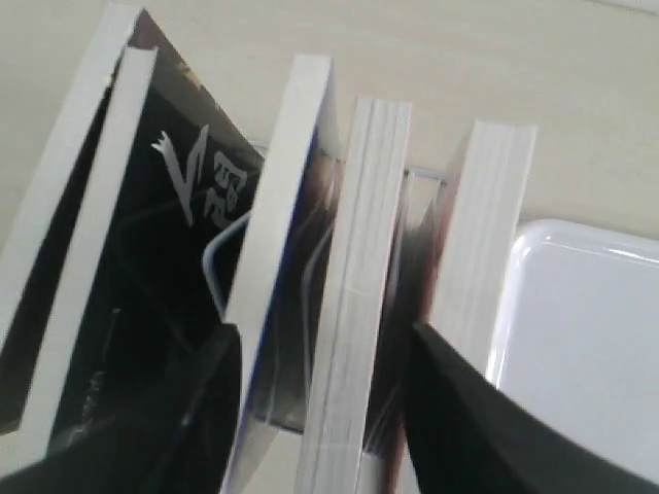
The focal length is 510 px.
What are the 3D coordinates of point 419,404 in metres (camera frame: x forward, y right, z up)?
(0.104, 0.019, -0.037)

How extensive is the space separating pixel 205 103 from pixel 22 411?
12.0 cm

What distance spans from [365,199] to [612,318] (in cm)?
25.2

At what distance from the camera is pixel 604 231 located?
0.330m

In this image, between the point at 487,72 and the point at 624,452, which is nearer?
the point at 624,452

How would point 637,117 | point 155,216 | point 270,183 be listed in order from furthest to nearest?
point 637,117 → point 155,216 → point 270,183

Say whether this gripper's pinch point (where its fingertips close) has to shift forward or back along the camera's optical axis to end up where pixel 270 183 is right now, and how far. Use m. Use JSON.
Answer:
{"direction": "forward", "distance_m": 0.028}

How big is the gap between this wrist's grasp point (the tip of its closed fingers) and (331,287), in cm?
2.6

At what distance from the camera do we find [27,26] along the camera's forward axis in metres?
0.419

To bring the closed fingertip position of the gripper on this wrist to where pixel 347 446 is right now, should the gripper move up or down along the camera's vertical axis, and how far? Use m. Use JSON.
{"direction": "down", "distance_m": 0.026}

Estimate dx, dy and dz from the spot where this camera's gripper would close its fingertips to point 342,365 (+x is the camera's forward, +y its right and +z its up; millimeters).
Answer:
(18, 4, -6)

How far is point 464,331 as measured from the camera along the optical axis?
0.440 feet

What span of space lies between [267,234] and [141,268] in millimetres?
56

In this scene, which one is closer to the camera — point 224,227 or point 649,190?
point 224,227

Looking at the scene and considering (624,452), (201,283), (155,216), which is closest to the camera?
(155,216)

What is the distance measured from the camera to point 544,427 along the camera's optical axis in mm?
78

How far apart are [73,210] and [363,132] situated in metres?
0.092

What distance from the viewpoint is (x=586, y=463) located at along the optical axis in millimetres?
67

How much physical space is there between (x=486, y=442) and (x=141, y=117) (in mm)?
134

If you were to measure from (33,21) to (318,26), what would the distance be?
0.237 meters

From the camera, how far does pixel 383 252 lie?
0.463 feet

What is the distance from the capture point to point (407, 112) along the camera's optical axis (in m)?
0.147

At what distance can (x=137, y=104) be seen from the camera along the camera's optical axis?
0.157 m

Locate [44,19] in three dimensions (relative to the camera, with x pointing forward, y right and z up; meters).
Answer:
(0.418, -0.231, 0.169)

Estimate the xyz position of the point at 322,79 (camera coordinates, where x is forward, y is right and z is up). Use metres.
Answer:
(0.153, -0.002, 0.044)

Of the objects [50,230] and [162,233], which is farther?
[162,233]

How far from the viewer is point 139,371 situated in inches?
7.29
